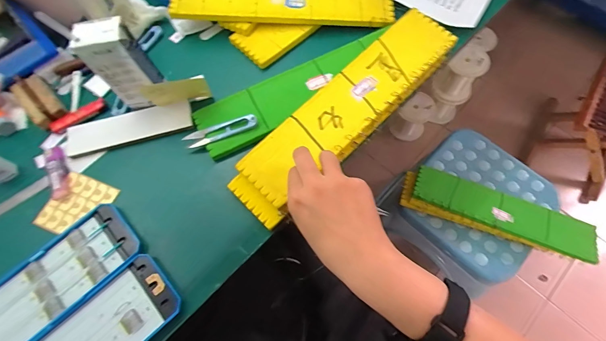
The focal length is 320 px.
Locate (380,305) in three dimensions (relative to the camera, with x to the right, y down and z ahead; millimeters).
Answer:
(71, 122, 292)

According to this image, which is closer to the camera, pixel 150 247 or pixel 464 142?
pixel 150 247

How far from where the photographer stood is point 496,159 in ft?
2.400

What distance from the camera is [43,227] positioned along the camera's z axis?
0.400 m

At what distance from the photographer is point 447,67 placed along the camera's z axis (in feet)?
3.819

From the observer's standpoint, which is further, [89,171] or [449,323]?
[89,171]

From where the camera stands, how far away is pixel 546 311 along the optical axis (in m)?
1.038

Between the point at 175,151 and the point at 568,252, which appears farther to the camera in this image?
the point at 568,252

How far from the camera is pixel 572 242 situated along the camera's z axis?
2.031ft

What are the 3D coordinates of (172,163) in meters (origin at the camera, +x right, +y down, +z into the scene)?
(-0.176, -0.010, 0.434)

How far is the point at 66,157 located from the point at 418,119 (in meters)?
1.117

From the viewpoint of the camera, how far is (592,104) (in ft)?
3.204

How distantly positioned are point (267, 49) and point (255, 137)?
0.520 ft

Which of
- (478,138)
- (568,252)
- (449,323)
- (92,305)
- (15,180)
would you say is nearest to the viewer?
(449,323)

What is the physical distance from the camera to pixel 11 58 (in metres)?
0.411

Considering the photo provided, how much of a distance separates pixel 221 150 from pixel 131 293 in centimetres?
20.0

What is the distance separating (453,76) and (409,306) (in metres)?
1.075

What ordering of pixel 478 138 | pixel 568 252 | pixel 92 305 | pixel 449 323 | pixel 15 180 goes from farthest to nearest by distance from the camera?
pixel 478 138, pixel 568 252, pixel 15 180, pixel 92 305, pixel 449 323

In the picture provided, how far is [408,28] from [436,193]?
0.347 meters

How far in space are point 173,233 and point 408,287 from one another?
0.285 m

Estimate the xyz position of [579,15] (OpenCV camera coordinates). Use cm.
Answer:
(127.9, -71.8, 148.6)

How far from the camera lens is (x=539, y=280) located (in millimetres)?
1084

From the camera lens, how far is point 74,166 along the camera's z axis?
42.8 cm
